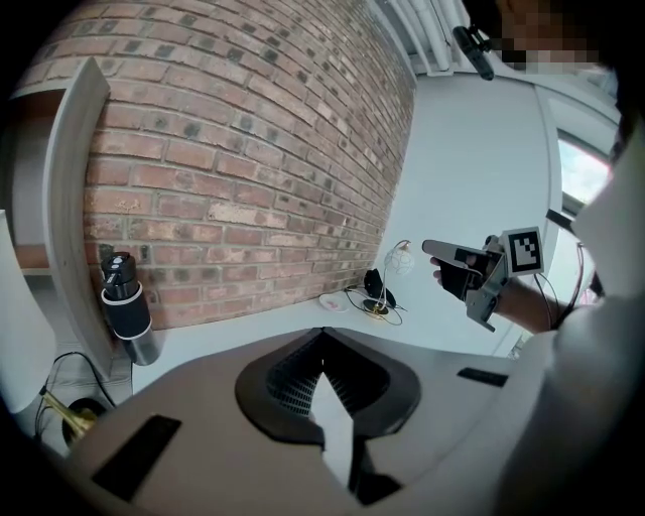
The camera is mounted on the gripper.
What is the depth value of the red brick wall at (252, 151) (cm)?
33.0 cm.

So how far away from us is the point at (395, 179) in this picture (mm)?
960 mm.

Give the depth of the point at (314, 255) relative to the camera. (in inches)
25.5 in.

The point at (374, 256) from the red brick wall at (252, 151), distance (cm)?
102.9 cm.

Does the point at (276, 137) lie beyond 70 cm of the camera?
No.

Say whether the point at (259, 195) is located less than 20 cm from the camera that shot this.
No.

